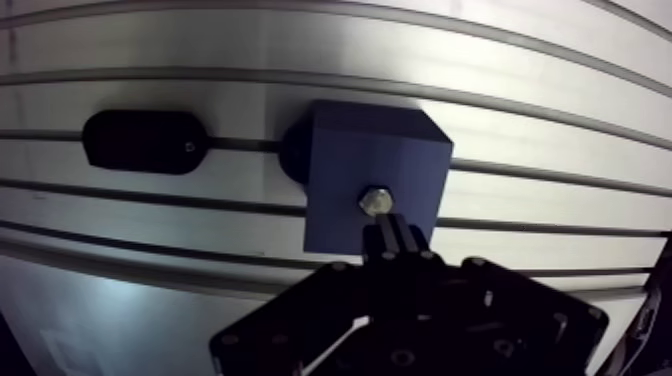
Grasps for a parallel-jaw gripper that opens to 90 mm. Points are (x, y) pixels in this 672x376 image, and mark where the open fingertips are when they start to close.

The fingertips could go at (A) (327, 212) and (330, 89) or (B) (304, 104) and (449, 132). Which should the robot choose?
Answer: B

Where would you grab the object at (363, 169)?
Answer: [[397, 217], [416, 97]]

